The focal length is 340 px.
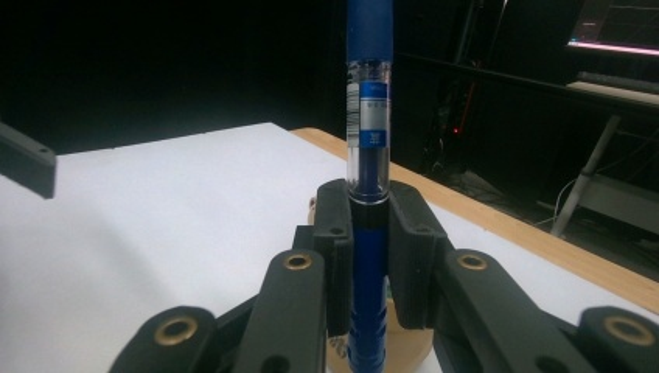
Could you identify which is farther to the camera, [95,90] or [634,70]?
[634,70]

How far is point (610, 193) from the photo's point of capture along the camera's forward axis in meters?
1.331

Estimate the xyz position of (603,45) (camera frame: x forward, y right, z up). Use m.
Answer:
(1.188, 0.970, 0.498)

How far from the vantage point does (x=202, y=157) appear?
44.6 cm

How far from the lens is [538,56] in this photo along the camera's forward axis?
1601 mm

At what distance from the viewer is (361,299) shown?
0.090m

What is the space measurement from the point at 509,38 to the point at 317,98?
1.054m

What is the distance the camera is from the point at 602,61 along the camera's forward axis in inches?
54.70

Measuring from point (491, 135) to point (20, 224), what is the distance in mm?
1886

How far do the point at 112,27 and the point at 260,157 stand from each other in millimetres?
650

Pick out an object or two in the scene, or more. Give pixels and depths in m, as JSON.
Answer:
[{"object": "blue pen", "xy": [369, 156], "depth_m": 0.089}]

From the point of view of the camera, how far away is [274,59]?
4.032 feet

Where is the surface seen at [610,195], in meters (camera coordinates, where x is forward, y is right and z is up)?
(1.333, 1.114, -0.034)

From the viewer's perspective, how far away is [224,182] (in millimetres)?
395

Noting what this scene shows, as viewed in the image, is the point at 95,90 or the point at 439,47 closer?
the point at 95,90

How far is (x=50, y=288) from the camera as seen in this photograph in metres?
0.234

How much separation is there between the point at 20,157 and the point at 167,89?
91.2 cm

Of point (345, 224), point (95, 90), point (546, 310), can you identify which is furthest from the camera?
point (95, 90)
